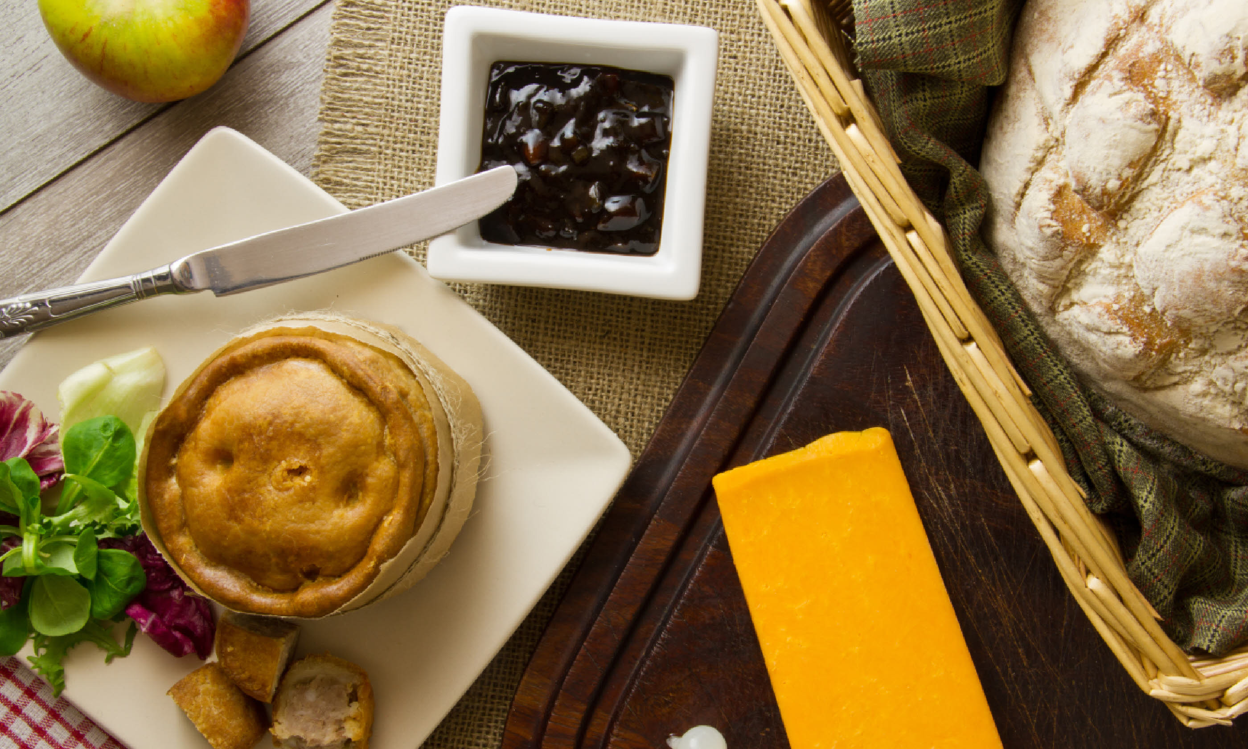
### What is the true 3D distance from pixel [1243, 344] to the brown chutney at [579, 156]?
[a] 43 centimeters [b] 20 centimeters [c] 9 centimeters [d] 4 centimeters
b

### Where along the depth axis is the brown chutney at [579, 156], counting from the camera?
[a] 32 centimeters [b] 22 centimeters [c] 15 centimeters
a

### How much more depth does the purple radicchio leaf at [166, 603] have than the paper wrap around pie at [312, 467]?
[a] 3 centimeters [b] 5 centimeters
b

